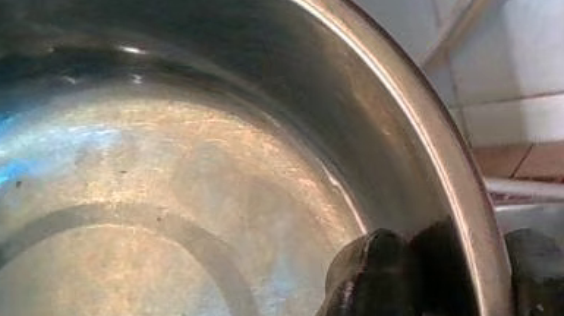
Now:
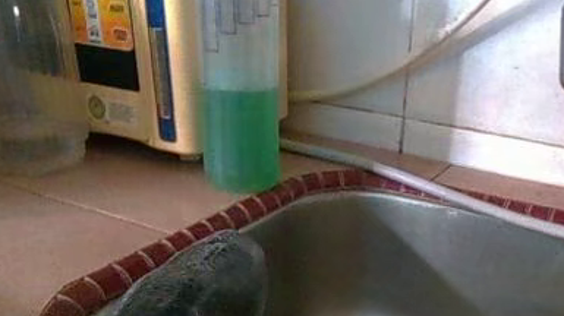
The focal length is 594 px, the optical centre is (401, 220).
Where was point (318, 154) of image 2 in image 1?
hidden
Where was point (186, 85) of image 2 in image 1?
hidden
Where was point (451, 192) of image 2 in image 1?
[541, 185]
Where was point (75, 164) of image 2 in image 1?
hidden
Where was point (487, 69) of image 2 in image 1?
[540, 15]
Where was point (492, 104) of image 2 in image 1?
[561, 55]
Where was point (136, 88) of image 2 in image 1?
hidden
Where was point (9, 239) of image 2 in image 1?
out of view
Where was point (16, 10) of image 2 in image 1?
hidden
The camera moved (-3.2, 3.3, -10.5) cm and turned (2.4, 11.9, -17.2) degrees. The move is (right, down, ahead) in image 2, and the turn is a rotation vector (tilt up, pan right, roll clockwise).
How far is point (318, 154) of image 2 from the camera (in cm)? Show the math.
In image 1: hidden, so can't triangulate
Estimated depth ≈ 56.0 cm
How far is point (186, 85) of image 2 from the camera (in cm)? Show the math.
In image 1: hidden, so can't triangulate
Estimated depth ≈ 45.7 cm
